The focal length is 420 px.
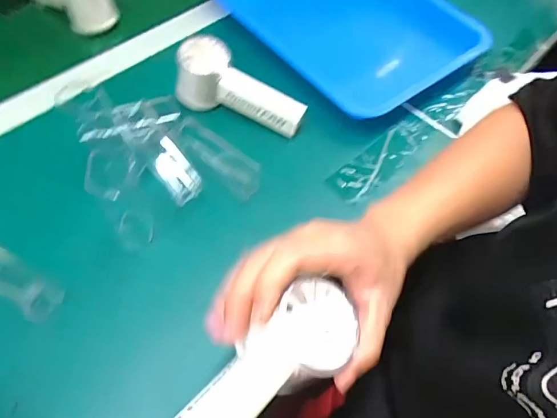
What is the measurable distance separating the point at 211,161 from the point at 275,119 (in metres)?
0.096

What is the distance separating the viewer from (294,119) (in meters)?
0.451

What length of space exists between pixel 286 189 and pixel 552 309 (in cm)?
25.7

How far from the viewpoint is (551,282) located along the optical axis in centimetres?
22.7

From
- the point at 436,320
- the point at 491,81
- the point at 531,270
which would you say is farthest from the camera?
the point at 491,81

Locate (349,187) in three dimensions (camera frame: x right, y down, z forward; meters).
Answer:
(0.076, -0.023, 0.447)

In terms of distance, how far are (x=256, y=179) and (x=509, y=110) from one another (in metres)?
0.237

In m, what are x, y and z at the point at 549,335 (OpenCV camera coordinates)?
(0.149, 0.069, 0.228)

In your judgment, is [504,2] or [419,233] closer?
[419,233]

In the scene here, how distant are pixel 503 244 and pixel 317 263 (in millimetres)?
127

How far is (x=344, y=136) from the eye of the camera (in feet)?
1.544

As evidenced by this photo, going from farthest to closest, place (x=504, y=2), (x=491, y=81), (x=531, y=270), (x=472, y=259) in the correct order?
(x=504, y=2), (x=491, y=81), (x=472, y=259), (x=531, y=270)

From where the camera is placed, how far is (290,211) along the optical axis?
1.422ft

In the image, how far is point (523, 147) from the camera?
1.082 feet

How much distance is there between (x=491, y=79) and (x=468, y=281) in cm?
34.3

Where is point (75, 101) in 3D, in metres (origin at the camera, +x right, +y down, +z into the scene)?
(-0.231, -0.122, 0.472)

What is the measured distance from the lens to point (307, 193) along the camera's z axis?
0.431 metres

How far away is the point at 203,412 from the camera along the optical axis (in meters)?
0.200

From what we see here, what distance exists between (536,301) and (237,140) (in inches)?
11.79

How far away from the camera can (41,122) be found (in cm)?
48.2

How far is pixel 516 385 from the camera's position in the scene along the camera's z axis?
0.755 feet

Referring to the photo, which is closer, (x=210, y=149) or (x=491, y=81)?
(x=210, y=149)

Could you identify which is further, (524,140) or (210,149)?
(210,149)
